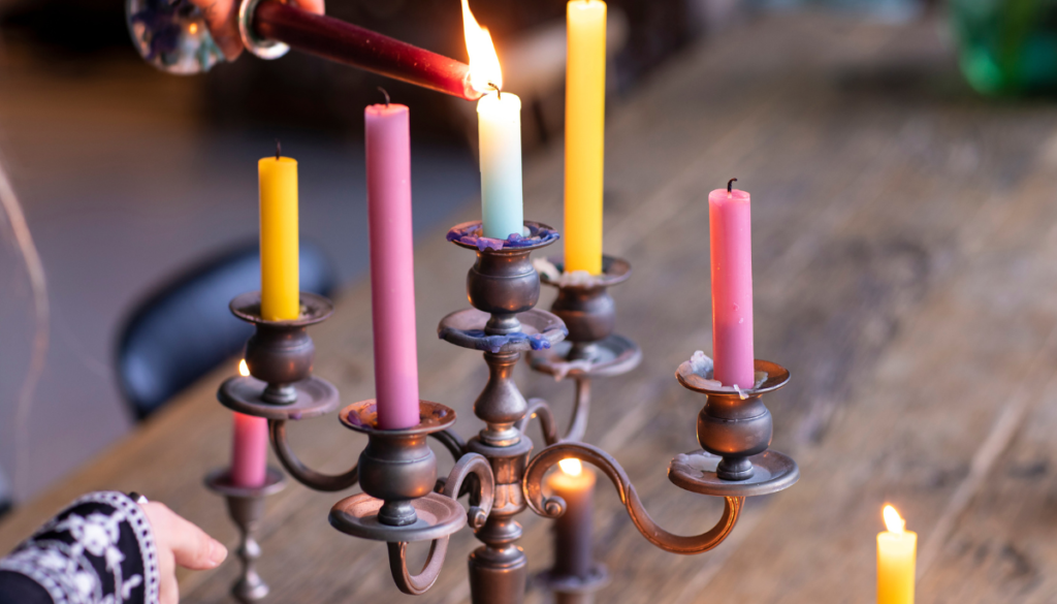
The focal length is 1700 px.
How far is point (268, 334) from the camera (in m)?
0.99
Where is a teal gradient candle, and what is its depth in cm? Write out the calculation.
Pixel: (500, 164)
Edges: (499, 92), (502, 239)
Size in pixels = √((502 - 499)² + (239 - 92)²) = 147 px
Real size ≈ 7.6 cm
Depth = focal length × real size / size in pixels = 1700 × 7.6 / 147 = 87.9 cm
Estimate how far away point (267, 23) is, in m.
0.96
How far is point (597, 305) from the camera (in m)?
1.04
